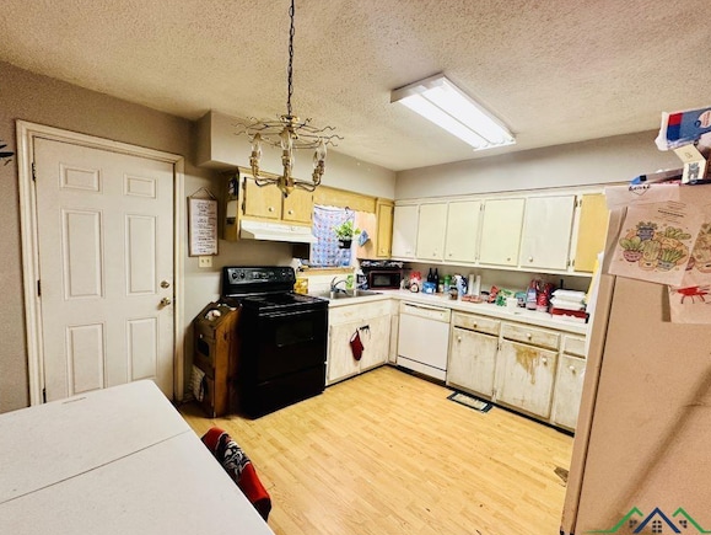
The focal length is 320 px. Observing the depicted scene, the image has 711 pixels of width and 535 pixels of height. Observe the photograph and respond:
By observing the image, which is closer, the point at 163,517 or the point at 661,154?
the point at 163,517

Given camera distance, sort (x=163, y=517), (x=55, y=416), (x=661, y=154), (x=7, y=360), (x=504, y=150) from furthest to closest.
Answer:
(x=504, y=150) → (x=661, y=154) → (x=7, y=360) → (x=55, y=416) → (x=163, y=517)

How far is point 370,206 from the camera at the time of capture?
3976 mm

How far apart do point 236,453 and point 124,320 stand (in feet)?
6.37

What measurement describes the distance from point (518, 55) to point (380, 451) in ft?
8.27

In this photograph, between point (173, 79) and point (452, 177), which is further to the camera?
point (452, 177)

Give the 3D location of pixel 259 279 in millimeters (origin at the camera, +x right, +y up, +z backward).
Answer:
(-936, -125, -3037)

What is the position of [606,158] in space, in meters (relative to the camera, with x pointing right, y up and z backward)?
(2.08, 0.90, -2.75)

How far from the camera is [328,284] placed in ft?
12.4

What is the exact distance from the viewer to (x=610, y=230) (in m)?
1.11

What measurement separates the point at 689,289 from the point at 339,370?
8.95 feet

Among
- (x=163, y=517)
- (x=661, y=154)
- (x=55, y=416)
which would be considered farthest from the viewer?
(x=661, y=154)

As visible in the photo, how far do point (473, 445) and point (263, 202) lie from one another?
8.39 feet

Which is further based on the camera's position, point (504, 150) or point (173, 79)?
point (504, 150)

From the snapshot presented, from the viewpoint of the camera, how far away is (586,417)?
1.18 m

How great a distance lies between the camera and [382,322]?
3673mm

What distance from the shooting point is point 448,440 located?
95.5 inches

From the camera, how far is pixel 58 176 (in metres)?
2.05

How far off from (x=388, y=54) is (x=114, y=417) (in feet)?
6.71

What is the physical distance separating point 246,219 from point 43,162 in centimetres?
131

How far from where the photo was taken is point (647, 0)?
1.26 meters

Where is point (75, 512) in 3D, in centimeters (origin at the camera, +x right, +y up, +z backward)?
(-72, -62, -77)

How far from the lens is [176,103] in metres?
2.30
